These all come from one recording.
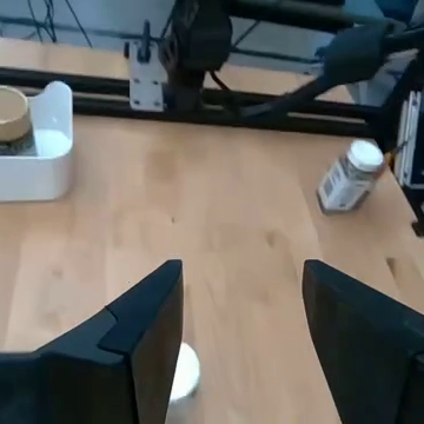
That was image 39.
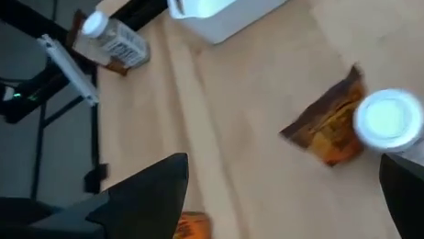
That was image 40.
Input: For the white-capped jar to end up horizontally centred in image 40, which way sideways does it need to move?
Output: Right
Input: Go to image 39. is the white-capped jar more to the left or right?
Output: Right
